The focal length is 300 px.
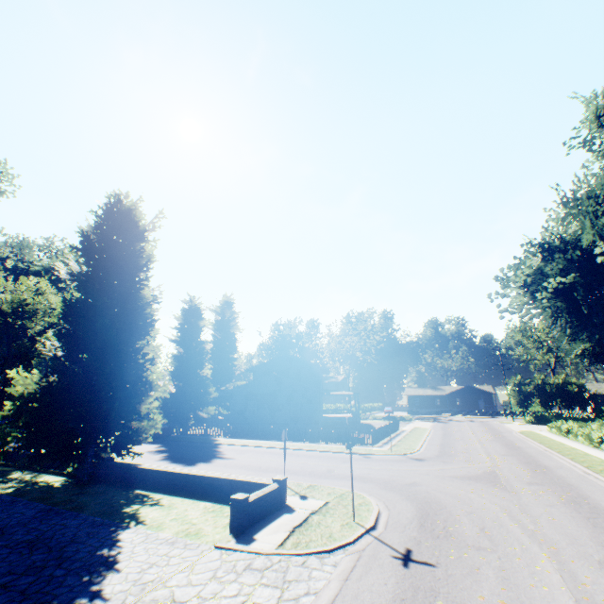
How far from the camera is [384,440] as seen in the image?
91.1 ft

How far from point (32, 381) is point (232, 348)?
157 ft

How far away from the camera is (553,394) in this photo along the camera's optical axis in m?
44.1

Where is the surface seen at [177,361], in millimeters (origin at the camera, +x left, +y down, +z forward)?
(13754, 6641, 33469)

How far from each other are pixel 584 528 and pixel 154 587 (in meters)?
12.2

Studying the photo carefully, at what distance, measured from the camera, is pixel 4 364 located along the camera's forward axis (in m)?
54.7

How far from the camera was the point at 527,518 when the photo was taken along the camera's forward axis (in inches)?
393

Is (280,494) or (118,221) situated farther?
(118,221)

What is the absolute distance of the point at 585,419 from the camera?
42.5 metres

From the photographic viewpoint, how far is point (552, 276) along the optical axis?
18.6 metres

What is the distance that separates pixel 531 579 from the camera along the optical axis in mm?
6648

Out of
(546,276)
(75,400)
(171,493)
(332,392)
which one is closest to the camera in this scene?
(171,493)

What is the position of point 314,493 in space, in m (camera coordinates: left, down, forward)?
(-0.53, 7.89, 12.47)

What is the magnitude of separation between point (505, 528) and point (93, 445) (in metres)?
17.6

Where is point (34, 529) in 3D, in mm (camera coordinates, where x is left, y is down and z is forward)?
(8271, 7046, 9336)

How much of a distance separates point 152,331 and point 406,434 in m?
27.1

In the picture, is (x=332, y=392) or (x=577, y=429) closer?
(x=577, y=429)

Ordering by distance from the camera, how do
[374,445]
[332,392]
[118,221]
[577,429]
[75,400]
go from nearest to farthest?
[75,400] → [118,221] → [374,445] → [577,429] → [332,392]

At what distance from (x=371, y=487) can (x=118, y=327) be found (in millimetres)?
14825

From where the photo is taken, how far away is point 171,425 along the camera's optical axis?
1336 inches

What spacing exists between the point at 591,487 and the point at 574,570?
371 inches

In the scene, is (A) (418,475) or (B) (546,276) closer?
(A) (418,475)

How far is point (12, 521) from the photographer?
32.8 ft
